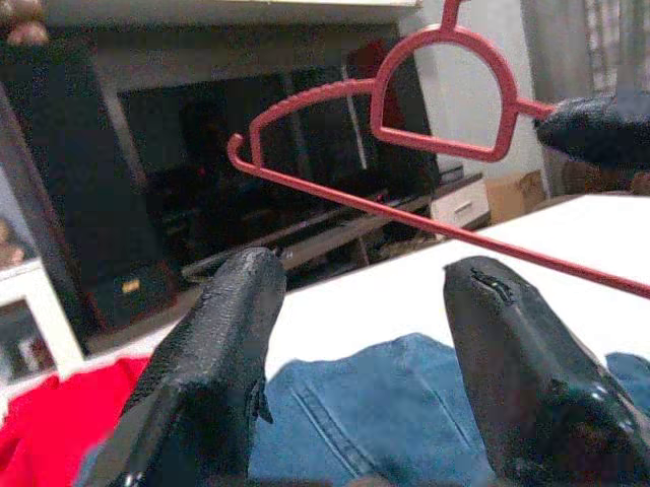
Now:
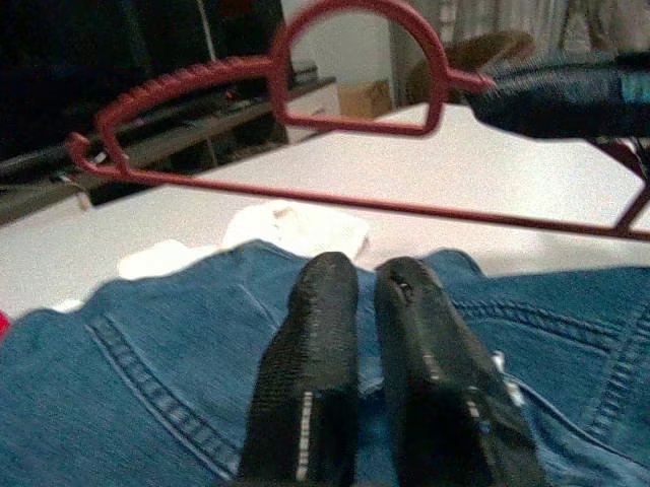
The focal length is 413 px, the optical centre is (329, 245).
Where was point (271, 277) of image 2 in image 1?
[430, 367]
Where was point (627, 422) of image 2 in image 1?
out of view
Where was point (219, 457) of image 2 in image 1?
out of view
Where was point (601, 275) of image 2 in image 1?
out of view
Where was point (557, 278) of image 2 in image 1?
out of view
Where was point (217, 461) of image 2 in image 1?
out of view
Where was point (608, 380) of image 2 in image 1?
out of view
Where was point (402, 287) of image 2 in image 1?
on the gripper
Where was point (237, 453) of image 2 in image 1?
out of view
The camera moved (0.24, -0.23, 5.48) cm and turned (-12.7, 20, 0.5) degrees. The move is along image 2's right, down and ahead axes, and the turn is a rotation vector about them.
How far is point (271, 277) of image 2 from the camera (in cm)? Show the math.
In image 1: (430, 367)
Lens distortion: small
Corrected for the turn = (430, 367) rotated by (12.7, -20, -0.5) degrees = (283, 269)
Parallax in x = 283 − 271 = 12 px
Pixels from centre = 283 − 329 = -46 px
Depth = (focal length × move right − pixels from centre × move ahead) ÷ parallax = (413 × 0.24 − (-46) × 5.48) ÷ 12 = (99.12 − (-252.08)) ÷ 12 = 351.2 ÷ 12 = 29.3 cm
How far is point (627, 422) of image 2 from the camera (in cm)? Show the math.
In image 1: out of view, so can't triangulate
Depth by eye ≈ 14.3 cm
